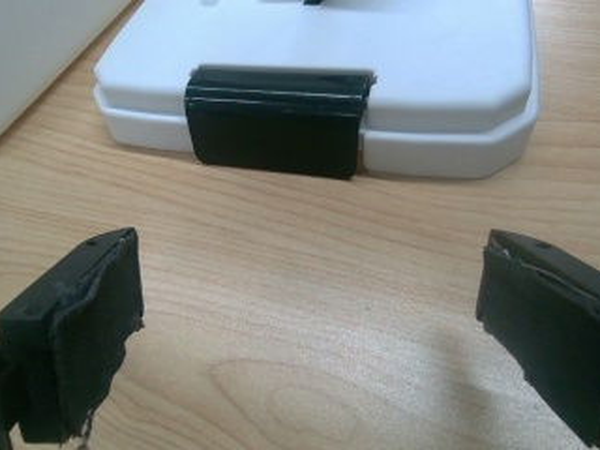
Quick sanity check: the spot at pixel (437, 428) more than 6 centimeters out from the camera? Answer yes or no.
Yes.

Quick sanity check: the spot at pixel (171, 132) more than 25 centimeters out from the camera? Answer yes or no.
No.

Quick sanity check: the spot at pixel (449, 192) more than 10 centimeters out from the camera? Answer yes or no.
Yes.

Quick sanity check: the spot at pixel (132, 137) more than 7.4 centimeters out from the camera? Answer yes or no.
Yes.

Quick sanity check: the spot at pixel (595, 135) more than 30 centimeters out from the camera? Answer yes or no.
No.

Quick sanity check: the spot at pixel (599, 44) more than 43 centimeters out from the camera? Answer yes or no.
No.

